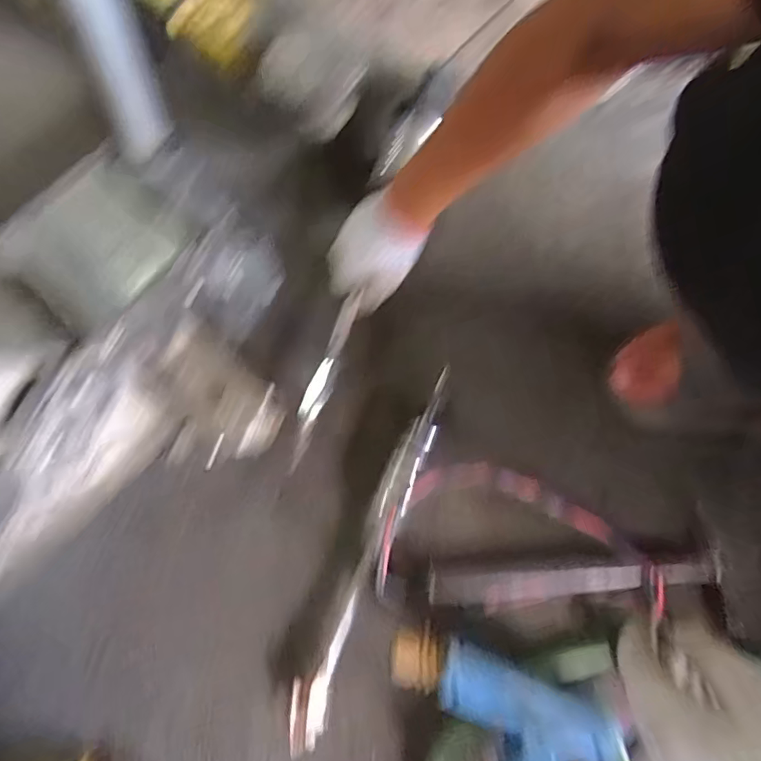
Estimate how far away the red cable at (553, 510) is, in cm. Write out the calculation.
Opposite edges: (377, 526), (663, 576)
True span: about 29.2 cm
Span in pixels = sqrt((663 - 377)^2 + (576 - 526)^2) = 290 px
Focal length: about 520 px
Depth = focal length * true span / span in pixels = 520 * 29.2 / 290 = 52.4 cm
